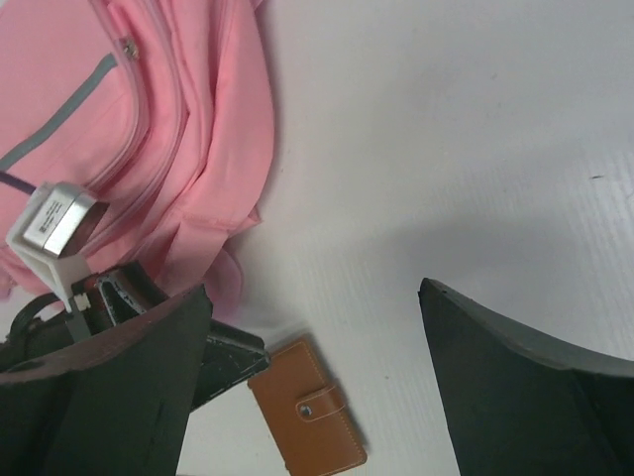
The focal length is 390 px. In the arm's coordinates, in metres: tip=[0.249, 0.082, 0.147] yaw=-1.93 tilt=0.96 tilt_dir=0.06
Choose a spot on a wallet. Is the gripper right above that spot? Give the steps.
Wallet: at (306, 416)
Where the gripper would land: (424, 248)
Gap right in the picture ≈ -0.084 m
Gap up in the picture ≈ -0.137 m
Picture right, in the arm's axes = (cos(yaw), sin(yaw)) = (cos(-1.93), sin(-1.93)) = (-0.352, -0.936)
Picture up, in the arm's axes = (-sin(yaw), cos(yaw)) = (0.936, -0.352)
Move = gap right × picture right + gap up × picture up = -0.084 × (-0.352, -0.936) + (-0.137) × (0.936, -0.352) = (-0.099, 0.127) m
New position = tip + move = (0.249, 0.082) + (-0.099, 0.127) = (0.150, 0.209) m
Distance to move = √((-0.099)² + 0.127²) = 0.161 m
Lined up (within 0.02 m)? 0.161 ≥ 0.02, so no
